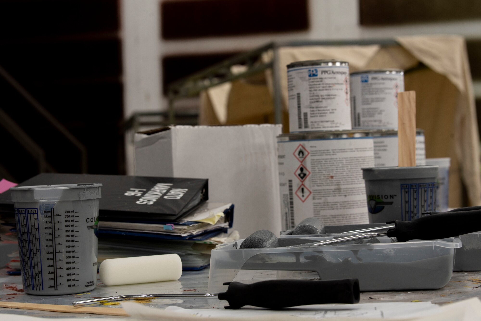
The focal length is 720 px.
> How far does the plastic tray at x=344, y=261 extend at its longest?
Around 29.2 cm.
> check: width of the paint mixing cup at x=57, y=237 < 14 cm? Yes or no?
Yes.
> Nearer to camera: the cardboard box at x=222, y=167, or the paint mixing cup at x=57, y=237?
The paint mixing cup.
